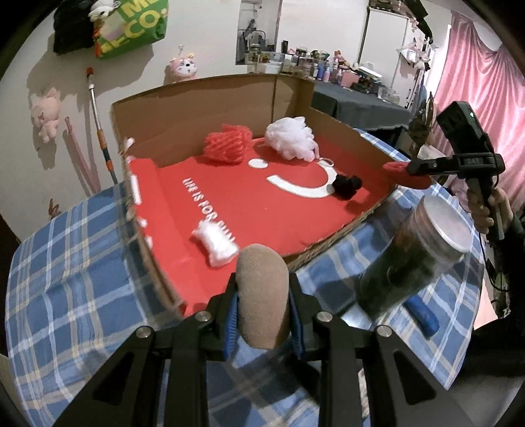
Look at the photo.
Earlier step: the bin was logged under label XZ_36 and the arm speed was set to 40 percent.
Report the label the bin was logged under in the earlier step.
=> The bin was logged under label XZ_36.
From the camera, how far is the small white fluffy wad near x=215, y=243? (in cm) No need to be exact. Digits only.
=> 20
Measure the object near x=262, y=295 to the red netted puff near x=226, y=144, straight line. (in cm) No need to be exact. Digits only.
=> 26
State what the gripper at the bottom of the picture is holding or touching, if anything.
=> It is holding a smooth, tan, rounded object.
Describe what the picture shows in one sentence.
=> A black gripper holds a tan rounded object over a table with a blue checked cloth, where an open cardboard box with a red interior holds several small items, while a person at the right holds another gripper device.
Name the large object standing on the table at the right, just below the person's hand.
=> A shiny metal cylindrical container
